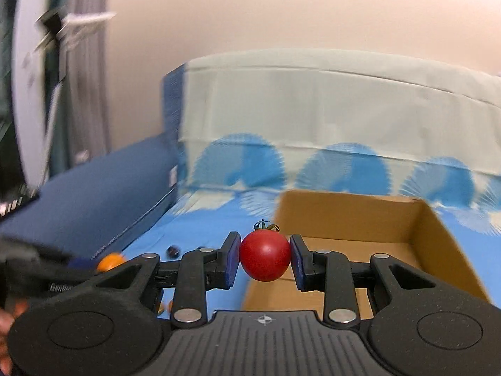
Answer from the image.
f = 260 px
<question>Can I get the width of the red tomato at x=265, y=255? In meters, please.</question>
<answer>0.028 m</answer>
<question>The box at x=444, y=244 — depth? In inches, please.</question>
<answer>13.2 in</answer>
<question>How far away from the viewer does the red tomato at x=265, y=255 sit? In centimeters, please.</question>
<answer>13.1 cm</answer>
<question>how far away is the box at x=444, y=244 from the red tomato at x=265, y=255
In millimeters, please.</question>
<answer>355 mm</answer>
